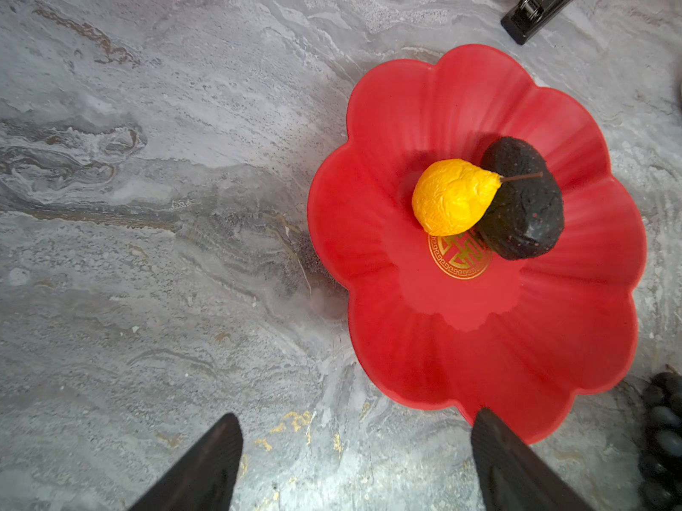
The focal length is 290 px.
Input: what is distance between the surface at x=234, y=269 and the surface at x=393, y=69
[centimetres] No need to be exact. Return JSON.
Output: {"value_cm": 17}
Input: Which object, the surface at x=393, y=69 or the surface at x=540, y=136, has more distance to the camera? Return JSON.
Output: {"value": "surface at x=540, y=136"}
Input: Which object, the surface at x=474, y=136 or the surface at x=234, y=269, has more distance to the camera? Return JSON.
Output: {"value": "surface at x=474, y=136"}
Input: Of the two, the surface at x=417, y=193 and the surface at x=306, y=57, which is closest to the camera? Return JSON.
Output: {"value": "surface at x=417, y=193"}
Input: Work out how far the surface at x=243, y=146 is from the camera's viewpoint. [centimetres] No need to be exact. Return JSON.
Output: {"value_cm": 22}
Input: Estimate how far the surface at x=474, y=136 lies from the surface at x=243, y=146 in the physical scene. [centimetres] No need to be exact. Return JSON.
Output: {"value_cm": 19}
